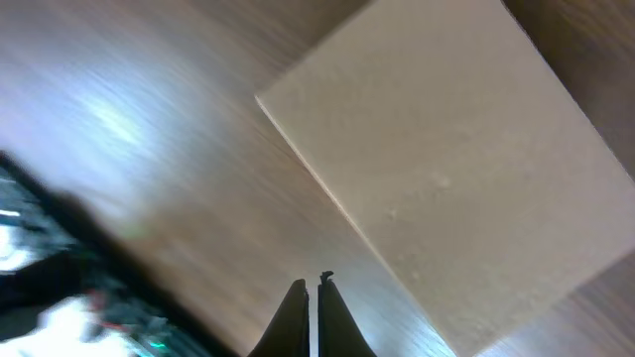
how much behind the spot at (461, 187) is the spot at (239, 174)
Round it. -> Around 7 inches.
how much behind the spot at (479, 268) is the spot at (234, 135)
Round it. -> Around 6 inches.
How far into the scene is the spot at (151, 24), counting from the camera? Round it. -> Around 13 inches.
